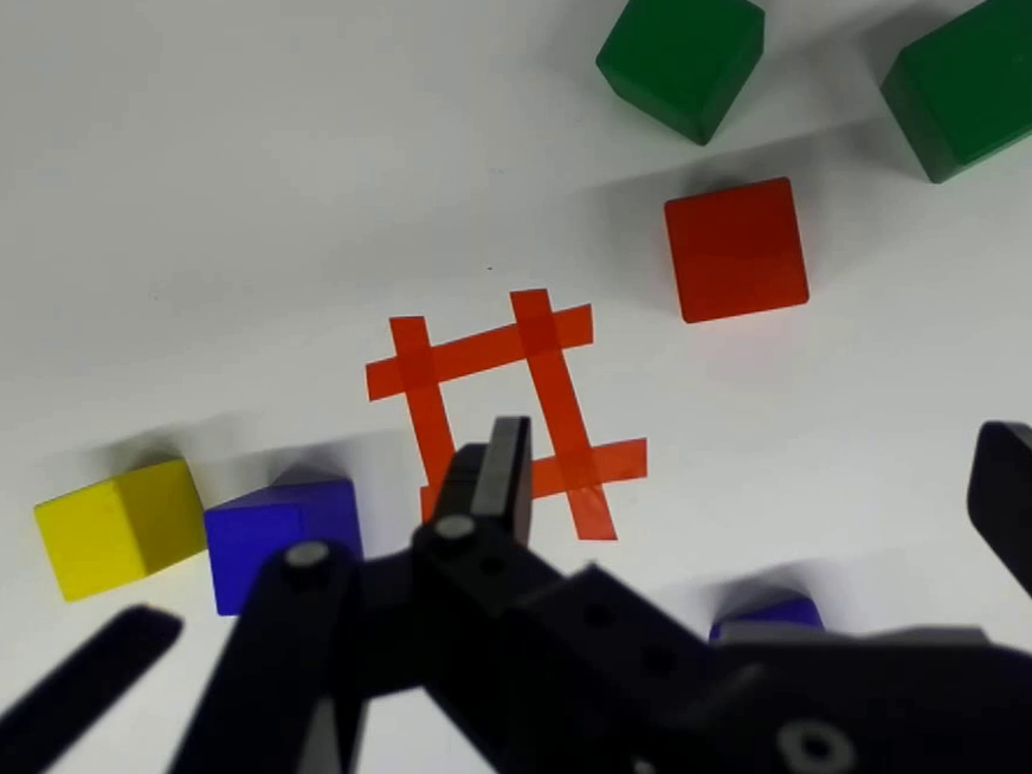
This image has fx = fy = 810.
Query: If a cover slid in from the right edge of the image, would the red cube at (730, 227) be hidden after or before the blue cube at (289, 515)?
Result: before
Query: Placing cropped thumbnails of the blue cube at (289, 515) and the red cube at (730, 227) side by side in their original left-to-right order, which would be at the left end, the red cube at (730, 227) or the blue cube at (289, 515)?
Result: the blue cube
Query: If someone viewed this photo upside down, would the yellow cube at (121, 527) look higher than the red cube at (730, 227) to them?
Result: yes
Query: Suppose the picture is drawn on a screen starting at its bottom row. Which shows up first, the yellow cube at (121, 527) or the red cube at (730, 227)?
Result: the yellow cube
